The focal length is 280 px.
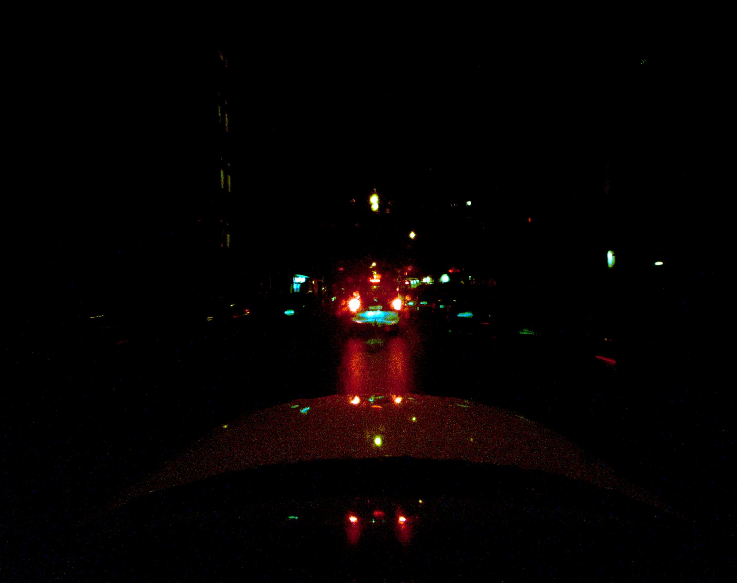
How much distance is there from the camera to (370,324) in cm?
986

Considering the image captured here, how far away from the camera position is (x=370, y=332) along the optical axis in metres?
9.89

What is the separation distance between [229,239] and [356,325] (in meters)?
11.0

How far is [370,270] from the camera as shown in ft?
33.0

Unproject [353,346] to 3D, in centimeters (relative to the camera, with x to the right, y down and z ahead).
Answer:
(-56, 153, 760)

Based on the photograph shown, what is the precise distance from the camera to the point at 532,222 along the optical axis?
67.1 feet

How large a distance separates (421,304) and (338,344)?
23.0ft

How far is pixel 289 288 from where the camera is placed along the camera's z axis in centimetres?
2528

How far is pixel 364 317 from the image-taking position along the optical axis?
9934 millimetres

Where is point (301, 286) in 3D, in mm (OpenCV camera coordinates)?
(-7826, -358, 30053)

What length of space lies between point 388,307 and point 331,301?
65.3ft

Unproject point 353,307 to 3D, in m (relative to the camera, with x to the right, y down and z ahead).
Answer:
(-0.75, 0.65, 10.08)

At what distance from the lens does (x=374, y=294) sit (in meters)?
9.98

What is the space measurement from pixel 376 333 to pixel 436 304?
290cm

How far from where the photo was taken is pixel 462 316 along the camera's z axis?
7750mm

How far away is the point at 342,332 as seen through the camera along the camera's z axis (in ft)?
32.5

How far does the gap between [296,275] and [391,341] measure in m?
18.6
